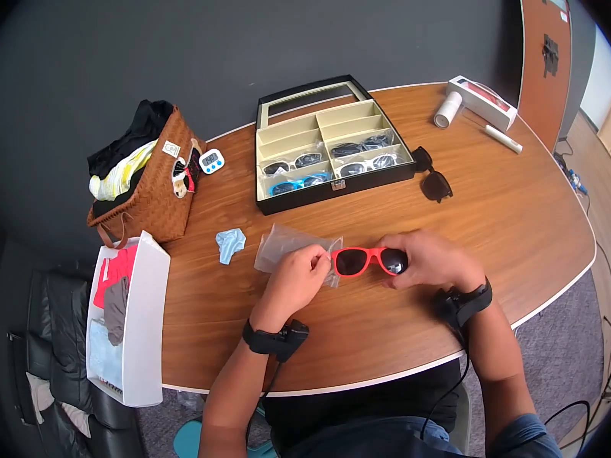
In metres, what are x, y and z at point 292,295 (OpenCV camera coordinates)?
(-0.017, 0.089, 0.304)

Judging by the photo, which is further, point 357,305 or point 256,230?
point 256,230

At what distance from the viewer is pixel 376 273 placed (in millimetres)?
387

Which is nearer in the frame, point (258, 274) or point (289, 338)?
point (289, 338)

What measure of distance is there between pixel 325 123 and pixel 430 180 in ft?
0.98

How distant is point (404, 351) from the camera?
0.31 m

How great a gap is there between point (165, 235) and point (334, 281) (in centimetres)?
40.8

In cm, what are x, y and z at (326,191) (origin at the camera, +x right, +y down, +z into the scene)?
(6.0, -10.8, 67.4)

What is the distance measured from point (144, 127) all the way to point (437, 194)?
73.9cm

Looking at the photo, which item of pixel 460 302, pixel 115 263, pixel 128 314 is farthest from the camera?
pixel 115 263

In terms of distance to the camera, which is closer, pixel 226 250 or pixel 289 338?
pixel 289 338

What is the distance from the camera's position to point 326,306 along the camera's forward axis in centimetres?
37.7

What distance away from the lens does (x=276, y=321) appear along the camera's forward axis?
0.975 feet

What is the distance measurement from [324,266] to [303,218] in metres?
0.15

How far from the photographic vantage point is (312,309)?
37.9 centimetres

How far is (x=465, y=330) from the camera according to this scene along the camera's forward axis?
28.4 centimetres

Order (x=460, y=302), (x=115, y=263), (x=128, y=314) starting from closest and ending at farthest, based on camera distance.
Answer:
(x=460, y=302)
(x=128, y=314)
(x=115, y=263)

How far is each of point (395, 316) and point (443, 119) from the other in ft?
1.62

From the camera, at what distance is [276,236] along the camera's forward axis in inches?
18.17

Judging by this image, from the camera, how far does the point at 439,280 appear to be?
0.883 ft

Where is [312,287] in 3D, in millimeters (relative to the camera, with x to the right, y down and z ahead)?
(10, 80, 315)

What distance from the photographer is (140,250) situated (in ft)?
1.37

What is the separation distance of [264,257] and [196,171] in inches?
12.99
